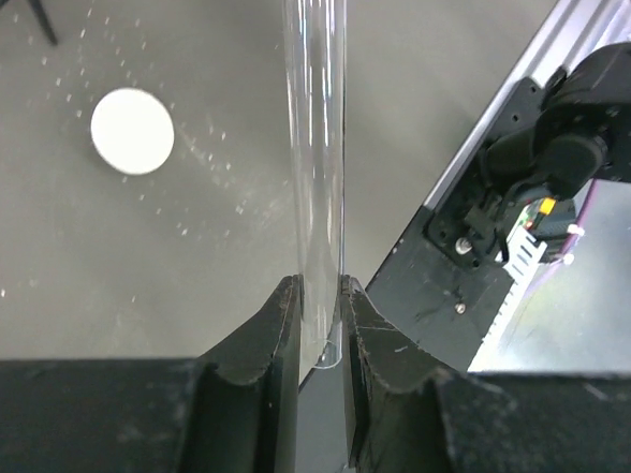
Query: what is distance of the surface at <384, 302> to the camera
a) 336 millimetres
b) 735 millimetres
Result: a) 336 millimetres
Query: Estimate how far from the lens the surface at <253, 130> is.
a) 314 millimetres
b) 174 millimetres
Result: a) 314 millimetres
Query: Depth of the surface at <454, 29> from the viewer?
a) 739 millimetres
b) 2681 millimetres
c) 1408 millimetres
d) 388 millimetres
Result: d) 388 millimetres
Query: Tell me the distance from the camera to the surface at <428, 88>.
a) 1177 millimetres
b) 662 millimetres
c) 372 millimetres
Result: c) 372 millimetres
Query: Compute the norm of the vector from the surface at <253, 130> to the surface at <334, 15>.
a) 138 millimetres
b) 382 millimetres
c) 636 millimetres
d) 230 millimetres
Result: d) 230 millimetres
